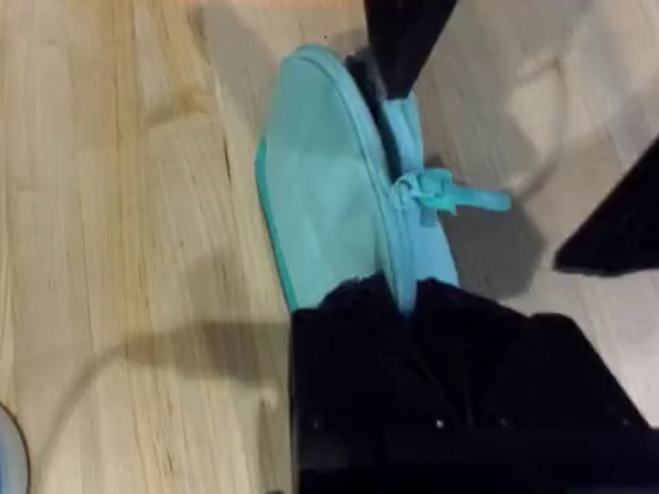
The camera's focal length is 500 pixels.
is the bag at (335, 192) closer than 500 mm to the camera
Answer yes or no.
Yes
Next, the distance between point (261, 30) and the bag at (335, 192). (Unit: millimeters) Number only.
173
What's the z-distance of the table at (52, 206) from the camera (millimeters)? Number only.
289
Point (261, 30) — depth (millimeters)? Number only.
323
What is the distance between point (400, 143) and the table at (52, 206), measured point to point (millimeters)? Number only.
214
